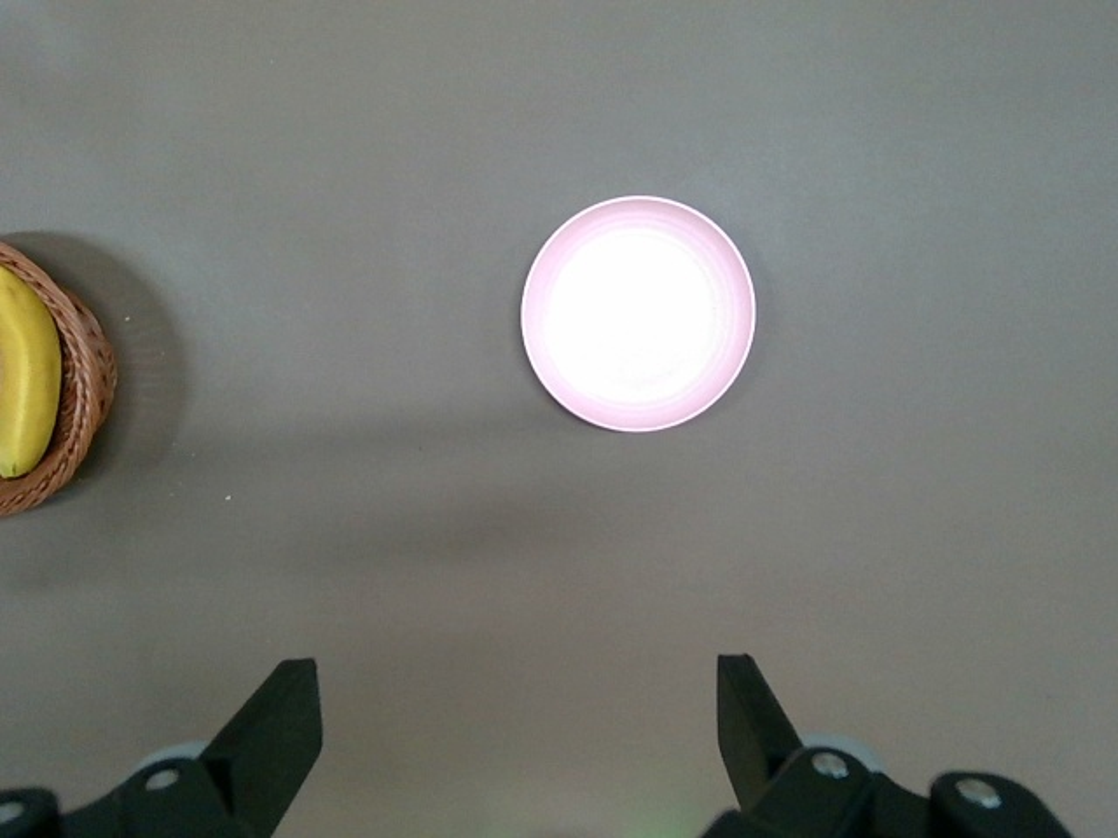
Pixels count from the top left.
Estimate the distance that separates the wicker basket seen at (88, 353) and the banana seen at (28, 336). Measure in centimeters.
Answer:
6.2 cm.
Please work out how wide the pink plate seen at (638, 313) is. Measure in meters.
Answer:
0.196 m.
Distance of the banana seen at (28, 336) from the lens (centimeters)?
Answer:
55.7 cm.
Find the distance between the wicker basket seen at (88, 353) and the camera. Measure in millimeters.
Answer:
545 mm.
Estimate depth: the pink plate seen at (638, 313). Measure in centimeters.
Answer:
58.3 cm.
